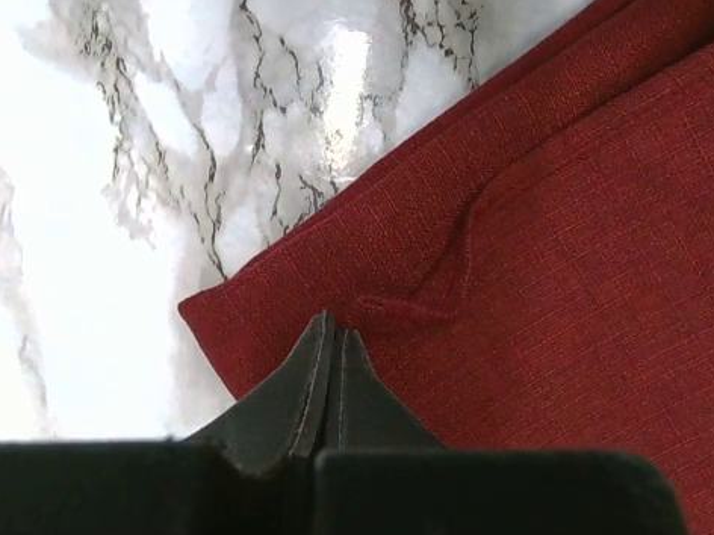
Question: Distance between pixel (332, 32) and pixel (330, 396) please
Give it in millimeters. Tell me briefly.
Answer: Close to 122mm.

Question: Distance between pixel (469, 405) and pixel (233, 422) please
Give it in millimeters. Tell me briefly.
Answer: Close to 106mm.

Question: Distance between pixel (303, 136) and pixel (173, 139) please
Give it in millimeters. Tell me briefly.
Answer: Close to 40mm.

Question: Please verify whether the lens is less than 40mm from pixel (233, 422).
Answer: no

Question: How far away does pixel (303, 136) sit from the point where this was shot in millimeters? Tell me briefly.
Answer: Close to 180mm.

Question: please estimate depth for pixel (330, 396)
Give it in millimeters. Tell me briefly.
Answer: Roughly 99mm from the viewpoint.

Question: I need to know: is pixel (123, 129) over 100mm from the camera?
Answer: yes

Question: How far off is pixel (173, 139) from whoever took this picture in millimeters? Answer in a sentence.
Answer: The camera is 181mm from pixel (173, 139).

